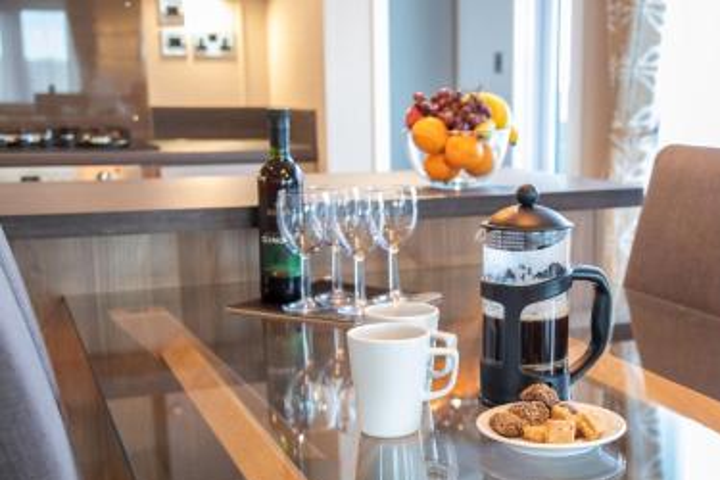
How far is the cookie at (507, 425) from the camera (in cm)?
104.0
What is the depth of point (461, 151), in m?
2.109
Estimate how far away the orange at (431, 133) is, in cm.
211.9
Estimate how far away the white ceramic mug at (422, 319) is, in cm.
139.9
